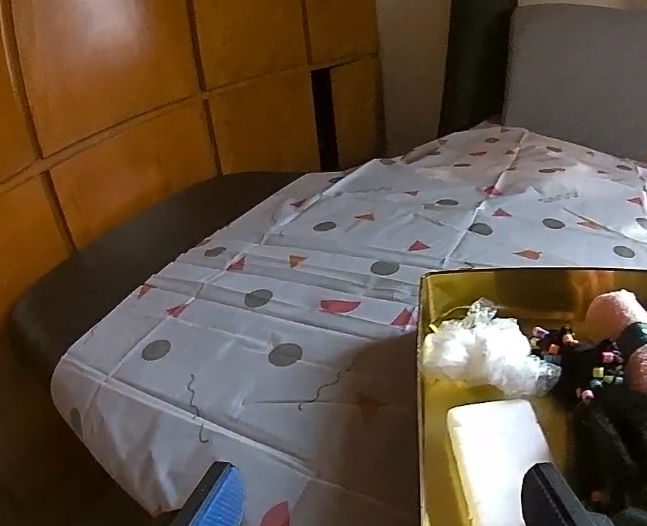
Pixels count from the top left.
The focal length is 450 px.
Question: Depth estimate for the patterned tablecloth at (275, 301), please. (Unit: millimetres) Roughly is fine. Number only.
Answer: 449

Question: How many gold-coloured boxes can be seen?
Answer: one

Question: How far does the patterned tablecloth at (275, 301) sit from the spot at (364, 37) in millimetres? Roughly is fine. Number only.
Answer: 1210

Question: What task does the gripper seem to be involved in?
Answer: handling items in a box

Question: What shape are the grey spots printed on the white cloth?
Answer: round

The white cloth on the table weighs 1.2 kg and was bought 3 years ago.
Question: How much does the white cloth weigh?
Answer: 1.2 kg

Question: How far does the spot at (629, 29) lie from the point of view of this shot in millimetres? Roughly is fine. Number only.
Answer: 777

